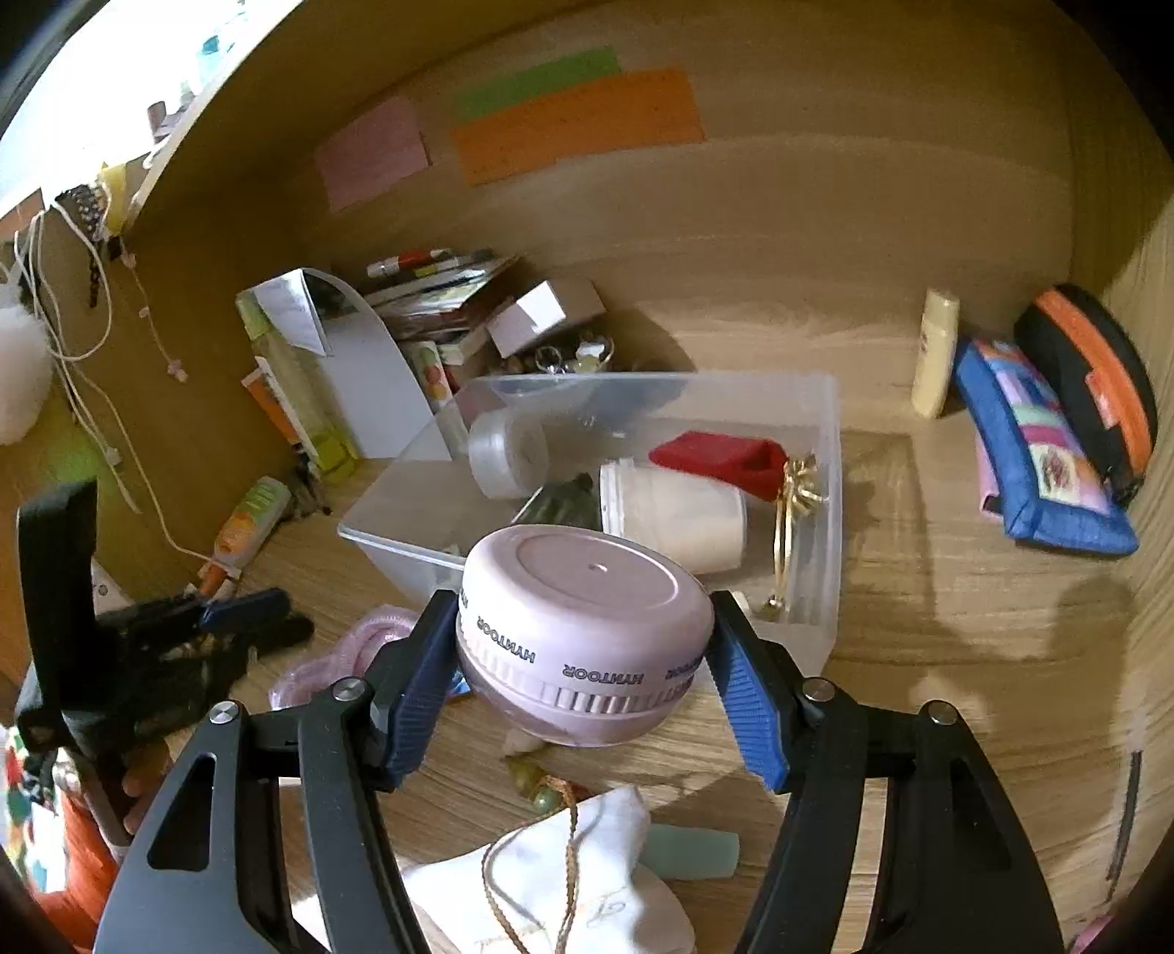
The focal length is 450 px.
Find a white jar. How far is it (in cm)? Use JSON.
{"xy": [676, 518], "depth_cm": 20.4}
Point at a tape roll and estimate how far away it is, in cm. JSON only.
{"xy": [507, 452], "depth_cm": 28.5}
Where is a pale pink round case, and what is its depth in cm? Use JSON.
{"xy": [588, 632], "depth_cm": 8.3}
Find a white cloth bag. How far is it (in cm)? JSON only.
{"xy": [558, 874], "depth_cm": 10.8}
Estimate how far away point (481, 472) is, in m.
0.29
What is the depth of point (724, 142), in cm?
24.7
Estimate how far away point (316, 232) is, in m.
0.41
